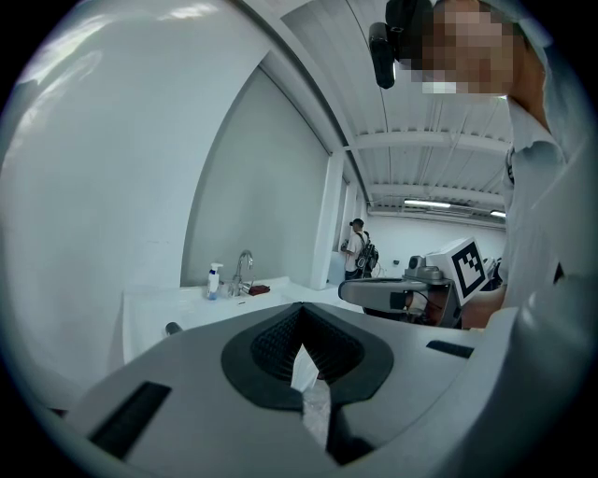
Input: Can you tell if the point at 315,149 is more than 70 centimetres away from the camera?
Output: Yep.
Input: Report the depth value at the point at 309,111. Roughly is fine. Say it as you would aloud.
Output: One hundred forty-one centimetres.
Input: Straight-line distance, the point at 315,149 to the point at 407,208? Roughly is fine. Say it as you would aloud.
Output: Four hundred thirty-eight centimetres.
